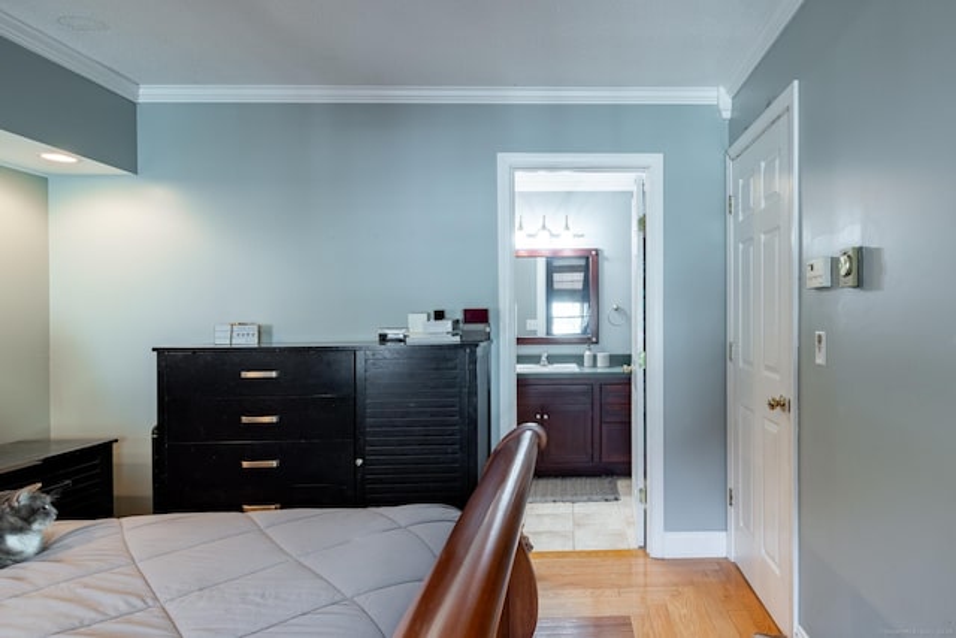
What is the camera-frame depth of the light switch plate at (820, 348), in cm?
175.7
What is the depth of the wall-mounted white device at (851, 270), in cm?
152.5
